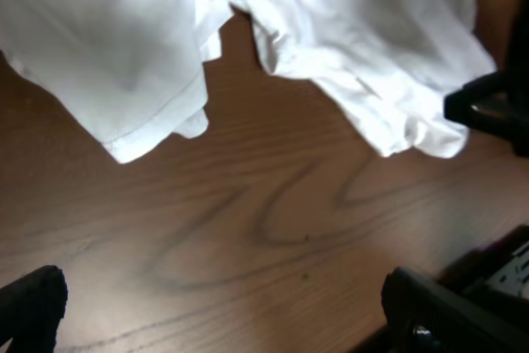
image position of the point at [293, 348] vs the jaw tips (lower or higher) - lower
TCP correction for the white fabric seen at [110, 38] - 7.1cm left; 5.1cm up
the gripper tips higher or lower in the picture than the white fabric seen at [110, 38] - lower
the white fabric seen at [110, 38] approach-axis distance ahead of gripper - 14.7cm
